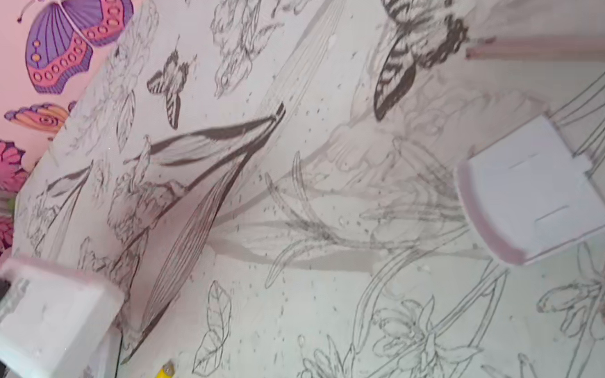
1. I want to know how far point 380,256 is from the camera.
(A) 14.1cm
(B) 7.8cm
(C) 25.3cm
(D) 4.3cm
C
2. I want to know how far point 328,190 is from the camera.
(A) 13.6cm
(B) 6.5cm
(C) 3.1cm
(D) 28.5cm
D
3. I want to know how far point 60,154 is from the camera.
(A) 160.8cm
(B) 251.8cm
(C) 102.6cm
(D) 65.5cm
D
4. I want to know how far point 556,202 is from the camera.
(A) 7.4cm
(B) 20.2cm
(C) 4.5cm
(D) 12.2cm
B
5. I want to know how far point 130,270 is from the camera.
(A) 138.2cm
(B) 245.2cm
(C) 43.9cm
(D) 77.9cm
C
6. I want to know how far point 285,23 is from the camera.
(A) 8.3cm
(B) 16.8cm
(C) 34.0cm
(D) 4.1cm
C
